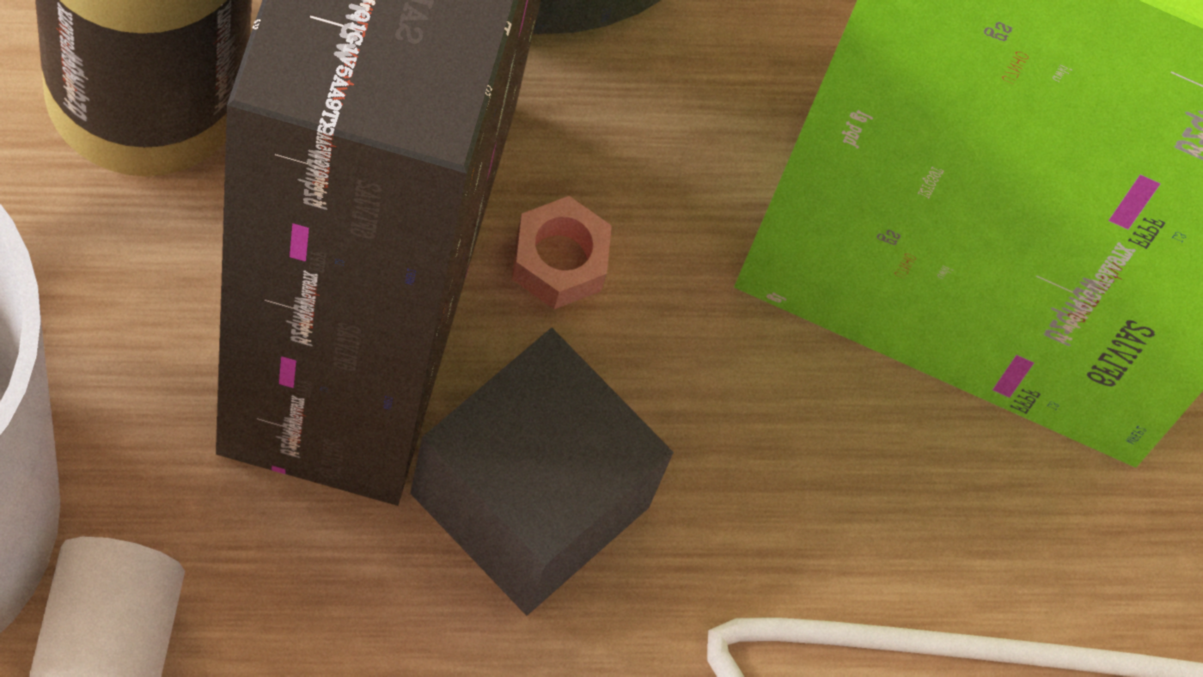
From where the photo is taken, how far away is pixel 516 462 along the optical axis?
624 mm

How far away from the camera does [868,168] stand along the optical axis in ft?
2.00

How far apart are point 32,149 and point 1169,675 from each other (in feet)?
0.86

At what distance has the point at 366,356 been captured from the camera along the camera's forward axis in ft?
1.91

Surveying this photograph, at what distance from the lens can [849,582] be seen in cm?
66.1

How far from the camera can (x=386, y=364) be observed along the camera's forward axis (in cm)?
58.3

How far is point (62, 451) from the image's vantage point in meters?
0.65

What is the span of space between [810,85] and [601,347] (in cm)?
8.0

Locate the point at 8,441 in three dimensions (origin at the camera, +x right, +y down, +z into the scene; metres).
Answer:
(-0.103, 0.018, 0.551)

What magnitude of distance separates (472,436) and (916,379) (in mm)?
108

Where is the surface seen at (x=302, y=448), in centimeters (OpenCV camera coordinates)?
(-6.0, 2.2, 63.6)

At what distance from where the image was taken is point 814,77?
70.3cm

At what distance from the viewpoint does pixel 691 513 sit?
66.3cm

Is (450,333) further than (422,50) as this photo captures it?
Yes

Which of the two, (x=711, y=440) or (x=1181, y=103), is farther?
(x=711, y=440)

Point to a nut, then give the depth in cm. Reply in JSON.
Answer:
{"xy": [571, 227], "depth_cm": 67.6}

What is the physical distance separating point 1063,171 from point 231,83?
17.9cm

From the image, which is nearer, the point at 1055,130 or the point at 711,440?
the point at 1055,130
